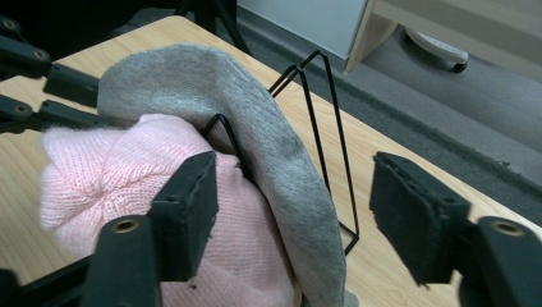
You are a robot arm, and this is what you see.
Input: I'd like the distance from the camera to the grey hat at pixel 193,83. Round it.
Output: Around 15 centimetres
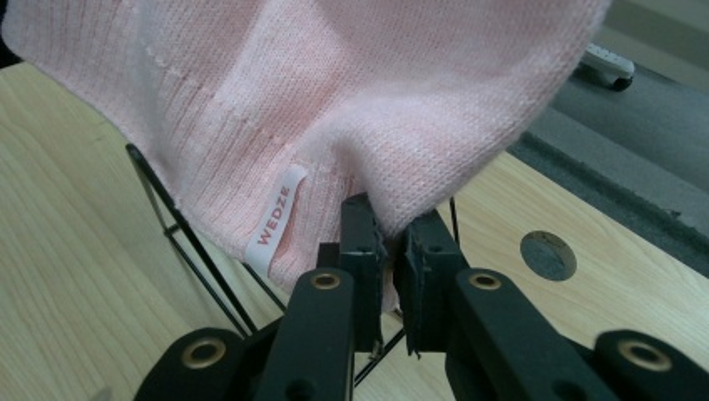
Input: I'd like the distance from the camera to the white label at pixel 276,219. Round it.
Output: Around 14 centimetres
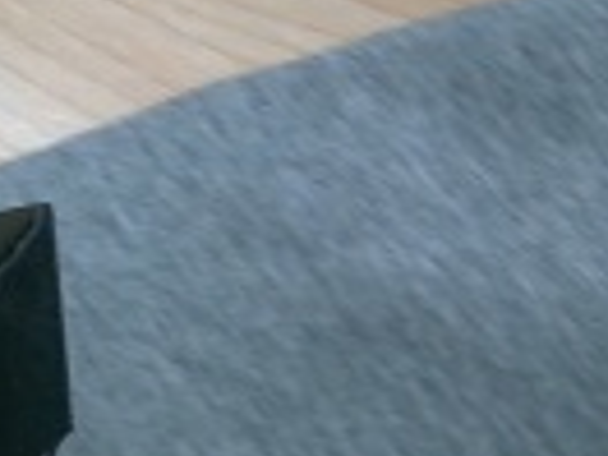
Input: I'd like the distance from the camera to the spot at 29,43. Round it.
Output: Around 16 centimetres
